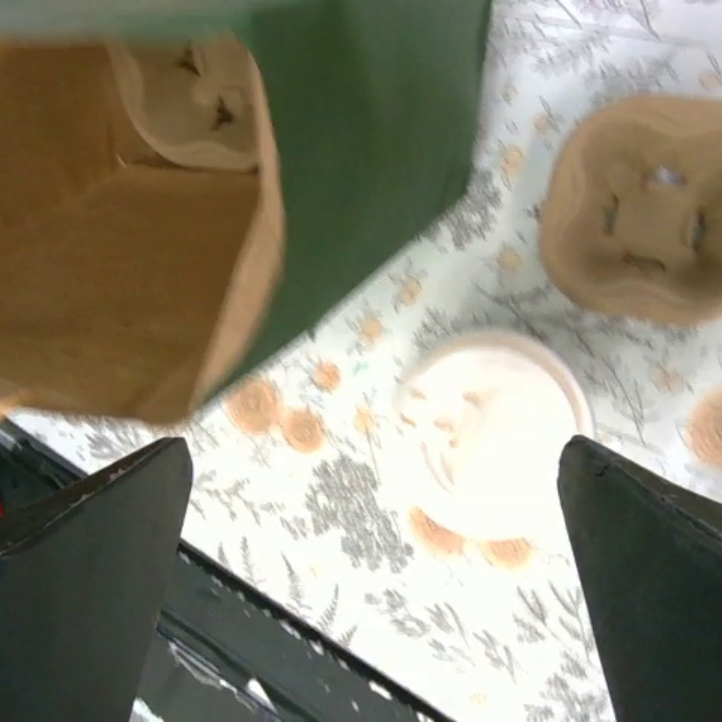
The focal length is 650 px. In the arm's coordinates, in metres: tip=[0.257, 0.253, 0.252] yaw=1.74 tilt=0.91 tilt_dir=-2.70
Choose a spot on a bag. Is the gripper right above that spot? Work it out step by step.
Bag: at (109, 181)
Going straight down, the gripper lands at: (478, 407)
Error right in the picture ≈ -0.216 m
Error up in the picture ≈ 0.123 m
Picture right, in the arm's axes = (cos(yaw), sin(yaw)) = (cos(1.74), sin(1.74)) = (-0.168, 0.986)
Picture up, in the arm's axes = (-sin(yaw), cos(yaw)) = (-0.986, -0.168)
Move = error right × picture right + error up × picture up = -0.216 × (-0.168, 0.986) + 0.123 × (-0.986, -0.168) = (-0.085, -0.234) m
Goal = tip + move = (0.257, 0.253) + (-0.085, -0.234) = (0.172, 0.019) m
Length of the move = √((-0.085)² + (-0.234)²) = 0.249 m
Lined up (within 0.02 m)? 0.249 ≥ 0.02, so no
